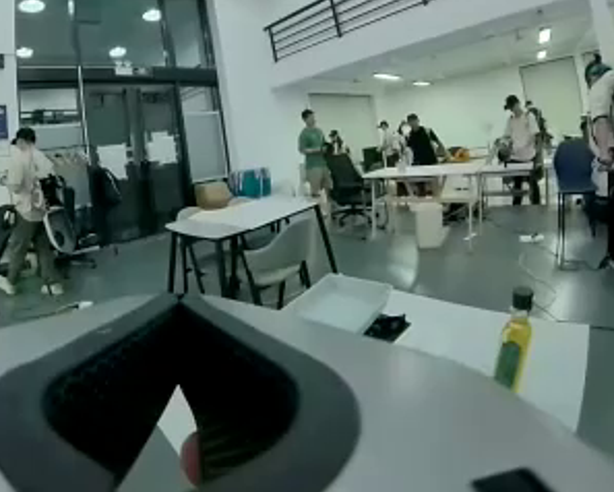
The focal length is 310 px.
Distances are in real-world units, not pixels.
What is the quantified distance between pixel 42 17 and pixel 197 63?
2.953m

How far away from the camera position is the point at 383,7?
4.236 metres

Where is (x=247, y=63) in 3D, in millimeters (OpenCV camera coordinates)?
(-986, -3527, 5375)

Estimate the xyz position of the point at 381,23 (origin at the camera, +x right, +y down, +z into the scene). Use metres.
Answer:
(1.435, -3.313, 4.335)

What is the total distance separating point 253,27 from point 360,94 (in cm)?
398.9

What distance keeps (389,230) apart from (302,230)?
98.07 inches

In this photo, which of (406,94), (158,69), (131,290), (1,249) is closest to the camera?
(1,249)

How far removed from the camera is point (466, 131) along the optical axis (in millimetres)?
8187

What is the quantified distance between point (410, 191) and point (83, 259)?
13.293 feet

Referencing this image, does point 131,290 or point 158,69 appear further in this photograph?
point 158,69

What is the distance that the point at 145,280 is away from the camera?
10.302ft

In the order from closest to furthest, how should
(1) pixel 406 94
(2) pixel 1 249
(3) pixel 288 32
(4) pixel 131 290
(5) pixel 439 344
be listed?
(5) pixel 439 344
(2) pixel 1 249
(4) pixel 131 290
(3) pixel 288 32
(1) pixel 406 94

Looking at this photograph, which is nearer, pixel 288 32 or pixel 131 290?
pixel 131 290

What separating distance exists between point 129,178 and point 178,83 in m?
1.965

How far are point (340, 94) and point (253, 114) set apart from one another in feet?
10.779

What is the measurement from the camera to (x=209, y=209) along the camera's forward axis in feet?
15.875

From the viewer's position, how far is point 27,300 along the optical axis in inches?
94.37

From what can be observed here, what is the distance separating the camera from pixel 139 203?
4.378 meters

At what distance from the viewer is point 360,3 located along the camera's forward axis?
4.404 metres

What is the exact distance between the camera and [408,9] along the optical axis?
4023mm

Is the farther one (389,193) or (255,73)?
(255,73)

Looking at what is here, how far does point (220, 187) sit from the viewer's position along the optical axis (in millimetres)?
5031

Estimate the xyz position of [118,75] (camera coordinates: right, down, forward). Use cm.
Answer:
(-278.3, -254.5, 366.8)
